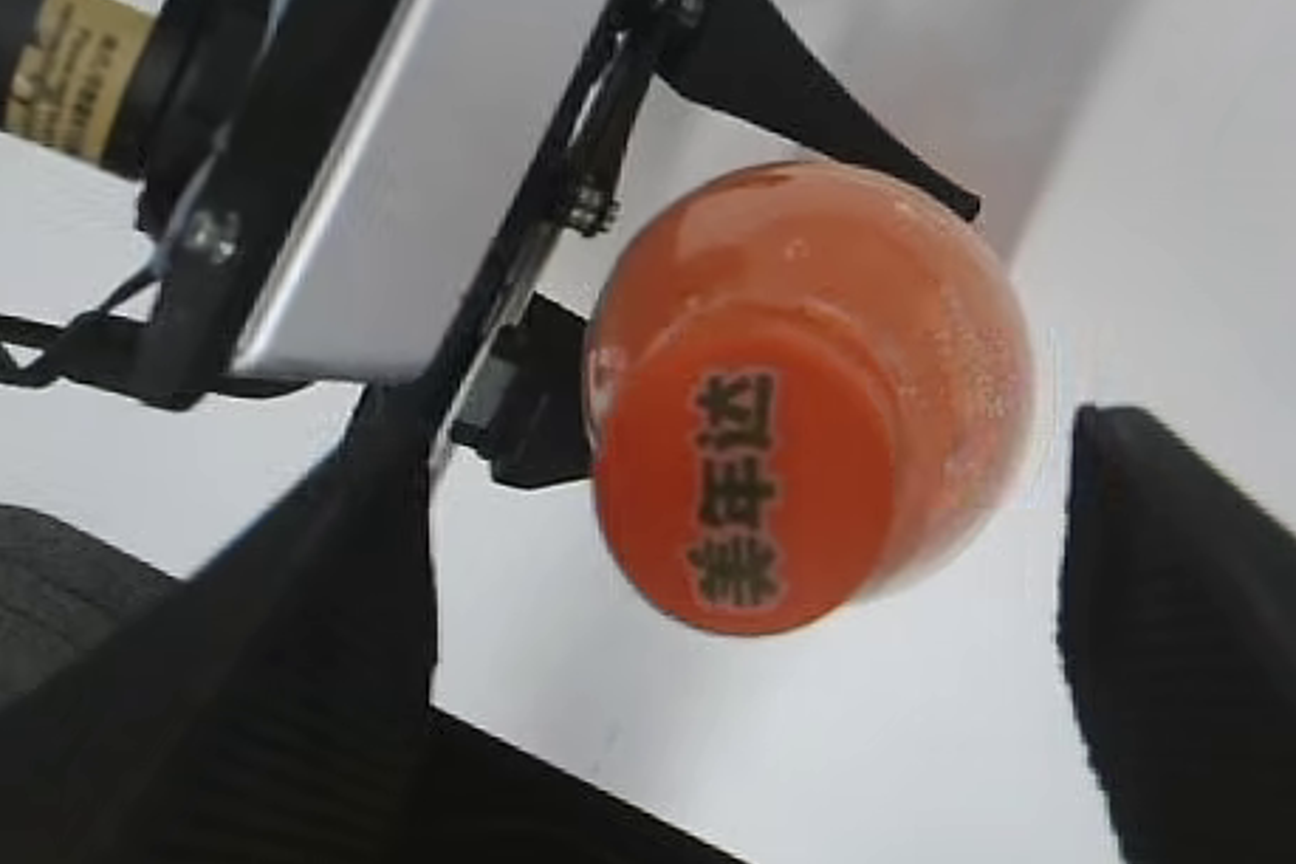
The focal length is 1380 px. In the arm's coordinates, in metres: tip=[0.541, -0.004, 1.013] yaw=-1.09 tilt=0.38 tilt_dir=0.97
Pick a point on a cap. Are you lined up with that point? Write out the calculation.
Cap: pixel (746, 472)
Spot straight below the gripper: (761, 503)
Gap right in the image ~ -0.001 m
Gap up in the image ~ 0.003 m
Image right, in the arm's axes = (cos(yaw), sin(yaw)) = (cos(-1.09), sin(-1.09)) = (0.462, -0.887)
Image up, in the arm's axes = (-sin(yaw), cos(yaw)) = (0.887, 0.462)
Move = gap right * image right + gap up * image up = -0.001 * (0.462, -0.887) + 0.003 * (0.887, 0.462) = (0.002, 0.002) m
Target = tip + move = (0.541, -0.004) + (0.002, 0.002) = (0.543, -0.002) m
Length of the move = sqrt(0.002**2 + 0.002**2) = 0.003 m
Lined up (within 0.02 m)? 0.003 < 0.02, so yes
